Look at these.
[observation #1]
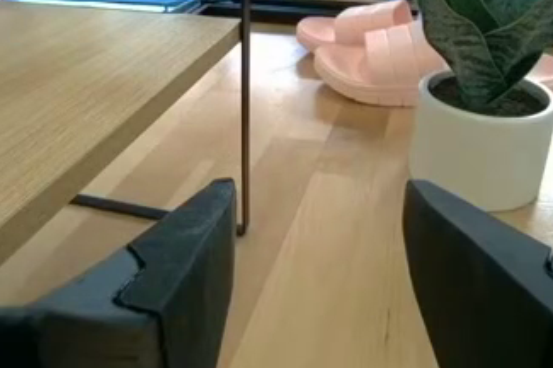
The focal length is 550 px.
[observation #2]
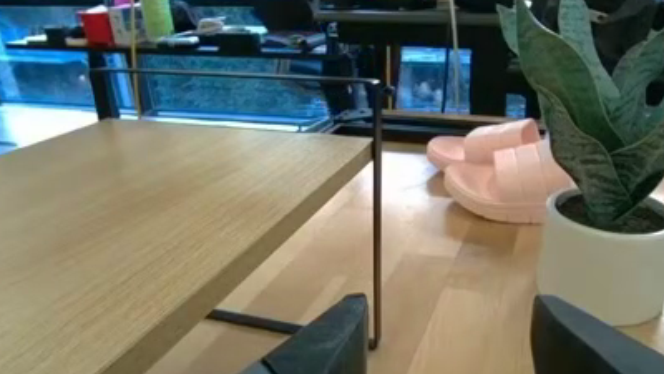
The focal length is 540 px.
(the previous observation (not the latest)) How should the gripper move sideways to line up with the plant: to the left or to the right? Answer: right
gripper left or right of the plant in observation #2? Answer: left
